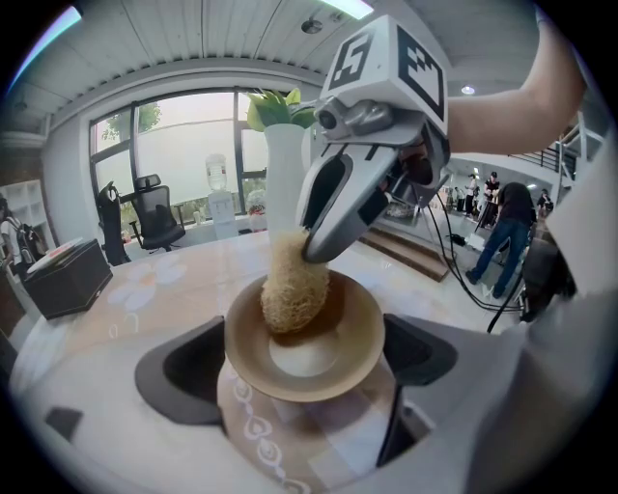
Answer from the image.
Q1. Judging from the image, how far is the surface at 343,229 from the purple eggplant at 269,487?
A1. can't see any purple eggplant

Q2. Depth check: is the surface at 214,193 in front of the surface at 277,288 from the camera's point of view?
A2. no

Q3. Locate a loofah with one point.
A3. 293,295

